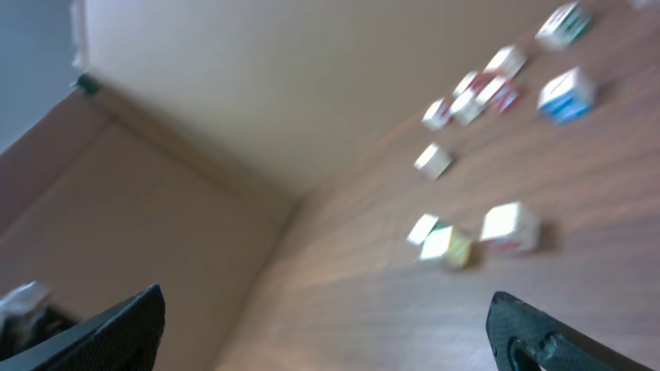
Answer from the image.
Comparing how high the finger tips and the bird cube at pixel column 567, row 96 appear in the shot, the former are lower.
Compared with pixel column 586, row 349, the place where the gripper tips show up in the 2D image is higher.
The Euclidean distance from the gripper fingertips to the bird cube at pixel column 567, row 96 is 34.0 centimetres.
